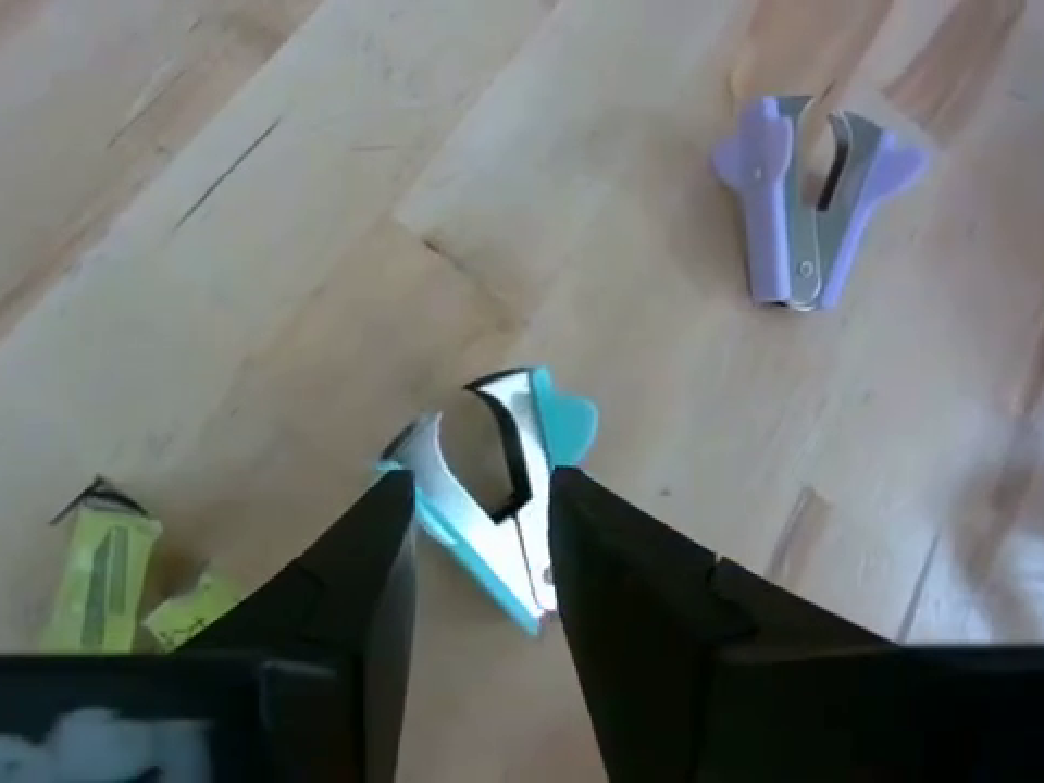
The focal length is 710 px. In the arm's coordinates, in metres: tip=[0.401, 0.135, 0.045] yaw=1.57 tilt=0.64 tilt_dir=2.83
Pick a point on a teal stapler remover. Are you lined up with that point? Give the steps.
Teal stapler remover: pixel (494, 518)
Spot straight below the gripper: (439, 525)
Error right in the picture ≈ 0.015 m
Error up in the picture ≈ 0.002 m
Picture right, in the arm's axes = (cos(yaw), sin(yaw)) = (cos(1.57), sin(1.57)) = (0.001, 1.000)
Picture up, in the arm's axes = (-sin(yaw), cos(yaw)) = (-1.000, 0.001)
Move = error right · picture right + error up · picture up = 0.015 · (0.001, 1.000) + 0.002 · (-1.000, 0.001) = (-0.002, 0.015) m
Target = tip + move = (0.401, 0.135) + (-0.002, 0.015) = (0.399, 0.150) m
Distance to move = √((-0.002)² + 0.015²) = 0.015 m
Lined up (within 0.02 m)? 0.015 < 0.02, so yes
